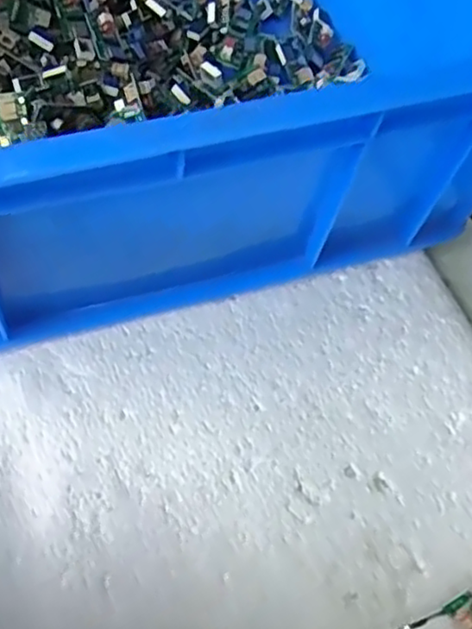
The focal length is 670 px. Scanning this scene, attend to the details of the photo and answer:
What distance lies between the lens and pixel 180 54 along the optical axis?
36.6 cm

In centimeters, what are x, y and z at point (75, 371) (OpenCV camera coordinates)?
(-7.2, 2.5, 30.0)

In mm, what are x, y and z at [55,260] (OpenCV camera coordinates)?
(-76, -23, 277)

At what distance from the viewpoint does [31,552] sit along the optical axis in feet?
0.886

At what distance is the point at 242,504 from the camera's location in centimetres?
29.2

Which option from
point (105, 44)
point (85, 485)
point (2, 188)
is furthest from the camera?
point (105, 44)

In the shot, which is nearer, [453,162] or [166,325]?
[453,162]

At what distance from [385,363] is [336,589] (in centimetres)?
9.9

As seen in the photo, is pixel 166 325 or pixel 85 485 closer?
pixel 85 485

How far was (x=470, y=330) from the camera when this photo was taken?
1.130 ft

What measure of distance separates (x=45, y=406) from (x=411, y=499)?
159 mm

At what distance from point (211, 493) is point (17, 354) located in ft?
0.342

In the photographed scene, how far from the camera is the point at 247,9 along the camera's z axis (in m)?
0.390

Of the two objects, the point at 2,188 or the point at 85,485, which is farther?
the point at 85,485

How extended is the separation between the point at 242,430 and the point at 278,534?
4.3 cm

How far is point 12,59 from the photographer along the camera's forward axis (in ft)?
0.970

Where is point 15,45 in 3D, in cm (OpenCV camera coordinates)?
(-10.3, -12.5, 29.2)

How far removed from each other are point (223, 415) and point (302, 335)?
55 millimetres

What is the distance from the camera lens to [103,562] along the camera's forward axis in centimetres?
27.2

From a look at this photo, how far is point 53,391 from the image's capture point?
29.6 cm

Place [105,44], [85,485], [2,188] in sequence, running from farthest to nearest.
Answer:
[105,44], [85,485], [2,188]

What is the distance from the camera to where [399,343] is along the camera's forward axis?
0.333 meters

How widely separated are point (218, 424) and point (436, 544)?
0.322ft
